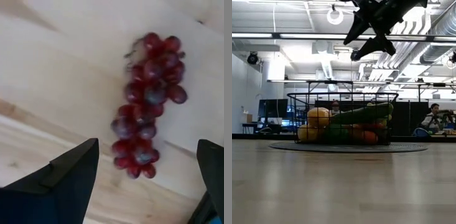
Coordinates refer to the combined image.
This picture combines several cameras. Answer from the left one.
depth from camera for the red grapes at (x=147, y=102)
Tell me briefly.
About 17.5 centimetres from the camera.
